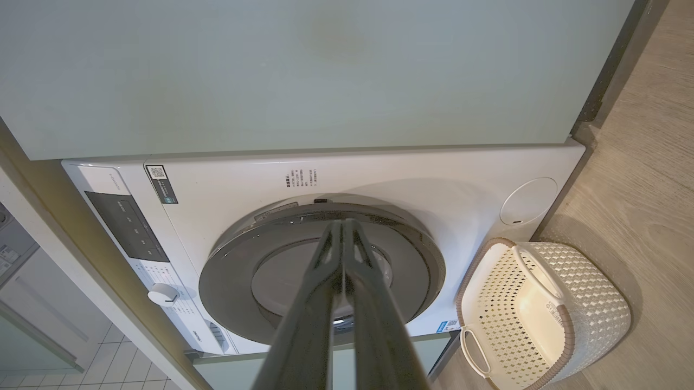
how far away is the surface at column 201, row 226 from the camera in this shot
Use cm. 41.0 cm from the camera.
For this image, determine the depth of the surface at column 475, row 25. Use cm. Roughly 29.1 cm from the viewpoint.
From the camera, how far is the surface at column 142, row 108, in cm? The surface at column 142, row 108 sits about 29.4 cm away.
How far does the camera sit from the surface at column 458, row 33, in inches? Depth: 11.5 in.
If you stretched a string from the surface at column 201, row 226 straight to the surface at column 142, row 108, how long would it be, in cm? It comes to 19.0 cm.
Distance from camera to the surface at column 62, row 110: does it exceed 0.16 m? Yes
